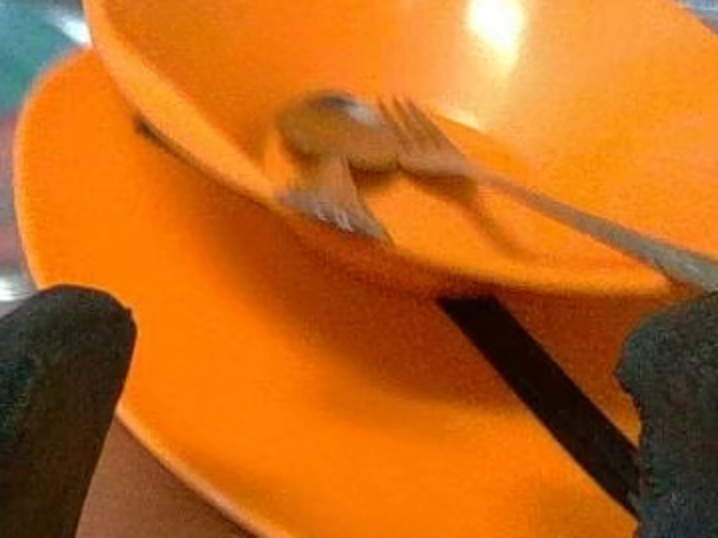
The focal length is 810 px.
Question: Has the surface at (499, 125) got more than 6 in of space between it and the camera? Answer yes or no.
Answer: Yes.

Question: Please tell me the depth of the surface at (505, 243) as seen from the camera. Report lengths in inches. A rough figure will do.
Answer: 9 in.

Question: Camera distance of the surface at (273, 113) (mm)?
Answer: 251 mm.

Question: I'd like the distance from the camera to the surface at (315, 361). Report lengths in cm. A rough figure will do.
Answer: 19 cm.

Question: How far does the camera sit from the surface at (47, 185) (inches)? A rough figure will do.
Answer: 8 in.

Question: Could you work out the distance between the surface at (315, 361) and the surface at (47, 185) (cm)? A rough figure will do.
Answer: 8 cm.

